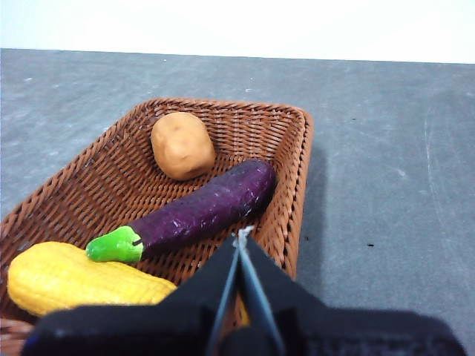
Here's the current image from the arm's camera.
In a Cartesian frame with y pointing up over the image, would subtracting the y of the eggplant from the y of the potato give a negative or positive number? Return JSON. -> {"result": "positive"}
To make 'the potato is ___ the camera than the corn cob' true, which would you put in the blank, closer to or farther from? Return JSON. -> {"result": "farther from"}
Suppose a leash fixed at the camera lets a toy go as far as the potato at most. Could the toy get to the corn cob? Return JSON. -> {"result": "yes"}
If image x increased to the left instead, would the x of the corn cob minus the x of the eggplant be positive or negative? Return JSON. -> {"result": "positive"}
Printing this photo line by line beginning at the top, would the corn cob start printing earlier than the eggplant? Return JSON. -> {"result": "no"}
